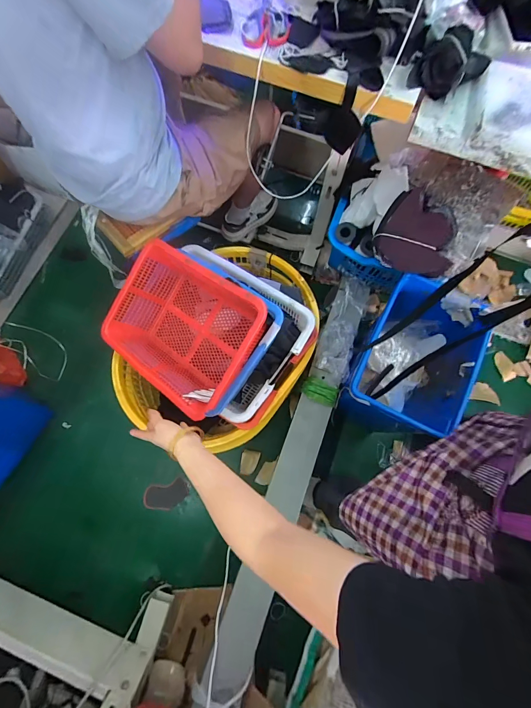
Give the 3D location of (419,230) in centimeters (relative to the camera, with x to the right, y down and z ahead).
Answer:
(39.1, -31.2, 79.7)

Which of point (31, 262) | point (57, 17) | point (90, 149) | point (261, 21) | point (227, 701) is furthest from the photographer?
point (31, 262)

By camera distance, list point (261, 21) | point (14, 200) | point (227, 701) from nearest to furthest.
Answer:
point (261, 21)
point (227, 701)
point (14, 200)

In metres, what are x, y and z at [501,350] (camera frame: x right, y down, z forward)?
(0.928, -0.015, 1.237)

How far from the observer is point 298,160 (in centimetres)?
133.9

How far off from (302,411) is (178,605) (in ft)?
2.31

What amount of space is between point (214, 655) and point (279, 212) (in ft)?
5.15

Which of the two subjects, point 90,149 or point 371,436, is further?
point 371,436

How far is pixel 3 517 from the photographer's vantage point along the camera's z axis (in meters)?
1.06

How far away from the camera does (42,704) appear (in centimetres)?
84.6

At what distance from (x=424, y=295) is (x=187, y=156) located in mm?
712

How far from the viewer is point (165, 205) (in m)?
0.75

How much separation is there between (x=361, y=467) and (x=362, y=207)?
0.87 metres

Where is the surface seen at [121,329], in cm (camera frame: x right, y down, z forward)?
(-37.6, -6.5, 82.0)

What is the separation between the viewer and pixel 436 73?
599 mm

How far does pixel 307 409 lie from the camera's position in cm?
94.6

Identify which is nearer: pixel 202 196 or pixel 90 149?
pixel 90 149

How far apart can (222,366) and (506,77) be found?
826 millimetres

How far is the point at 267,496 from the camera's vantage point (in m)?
0.83

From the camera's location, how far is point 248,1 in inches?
26.12

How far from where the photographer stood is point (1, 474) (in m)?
1.01

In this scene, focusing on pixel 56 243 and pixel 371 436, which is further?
pixel 56 243

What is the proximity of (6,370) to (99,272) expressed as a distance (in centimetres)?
49.3
